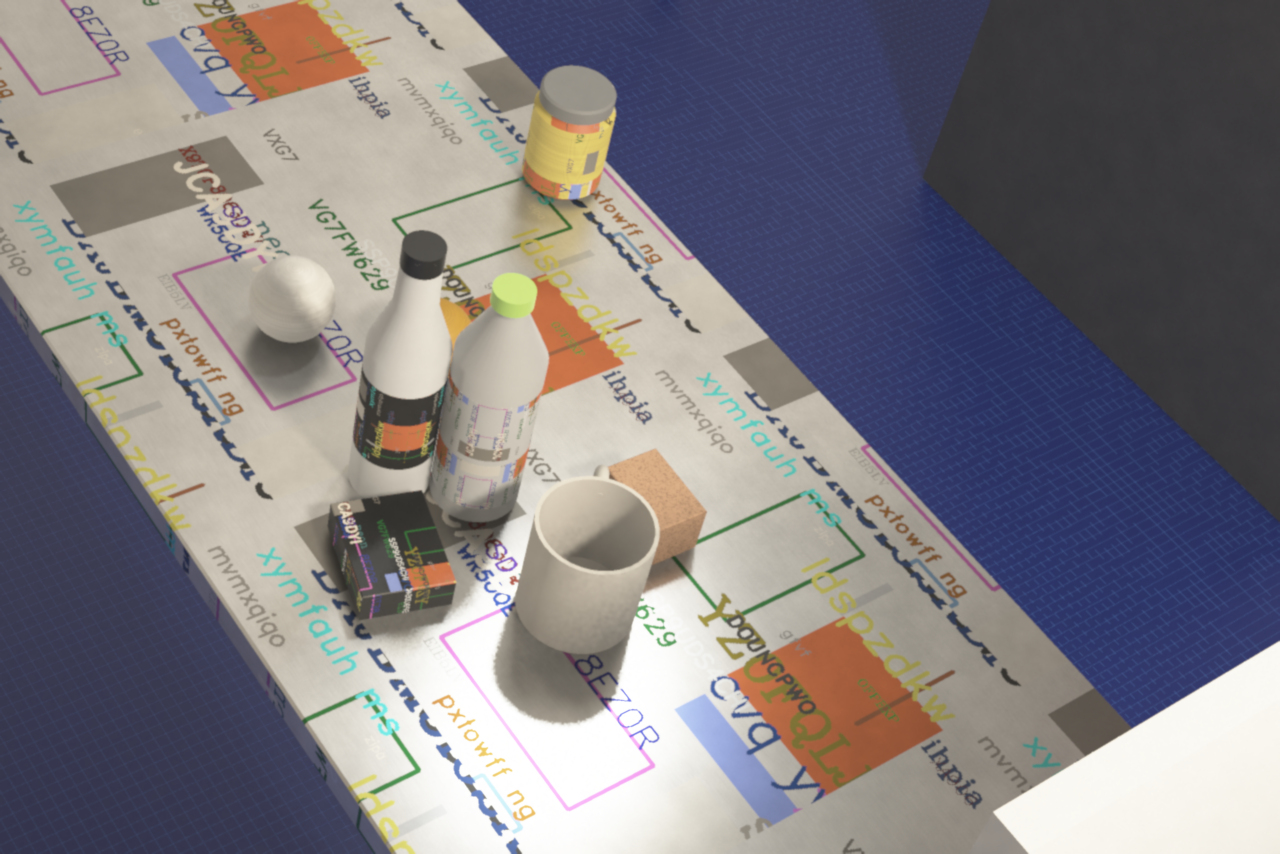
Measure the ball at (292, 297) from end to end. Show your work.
Real span: about 6.5 cm
Edges: (261, 329), (322, 268)
Apparent span = sqrt((322 - 261)^2 + (329 - 268)^2) = 86 px
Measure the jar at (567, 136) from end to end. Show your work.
Real span: about 11.1 cm
Edges: (554, 197), (584, 67)
Apparent span = sqrt((584 - 554)^2 + (197 - 67)^2) = 133 px
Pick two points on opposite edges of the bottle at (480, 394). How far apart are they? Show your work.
Real span: about 6.5 cm
Edges: (446, 388), (538, 405)
Apparent span = sqrt((538 - 446)^2 + (405 - 388)^2) = 94 px
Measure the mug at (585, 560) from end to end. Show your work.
Real span: about 12.3 cm
Edges: (558, 649), (611, 480)
Apparent span = sqrt((611 - 558)^2 + (649 - 480)^2) = 177 px
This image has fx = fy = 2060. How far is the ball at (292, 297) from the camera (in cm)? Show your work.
Depth = focal length * real span / apparent span = 2060 * 6.5 / 86 = 155.7 cm
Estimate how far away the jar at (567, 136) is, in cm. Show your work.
Depth = focal length * real span / apparent span = 2060 * 11.1 / 133 = 171.9 cm
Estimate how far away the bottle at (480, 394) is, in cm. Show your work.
Depth = focal length * real span / apparent span = 2060 * 6.5 / 94 = 142.4 cm
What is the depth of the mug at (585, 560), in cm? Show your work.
Depth = focal length * real span / apparent span = 2060 * 12.3 / 177 = 143.2 cm
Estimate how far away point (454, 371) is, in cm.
141.6
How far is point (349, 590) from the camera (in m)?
1.436
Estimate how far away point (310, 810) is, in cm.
237.4
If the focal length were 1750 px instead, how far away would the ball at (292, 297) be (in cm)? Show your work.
Depth = focal length * real span / apparent span = 1750 * 6.5 / 86 = 132.3 cm
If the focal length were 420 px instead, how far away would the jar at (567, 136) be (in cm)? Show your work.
Depth = focal length * real span / apparent span = 420 * 11.1 / 133 = 35.1 cm
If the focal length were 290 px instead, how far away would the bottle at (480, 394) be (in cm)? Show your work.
Depth = focal length * real span / apparent span = 290 * 6.5 / 94 = 20.1 cm
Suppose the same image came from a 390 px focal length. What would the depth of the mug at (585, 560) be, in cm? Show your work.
Depth = focal length * real span / apparent span = 390 * 12.3 / 177 = 27.1 cm
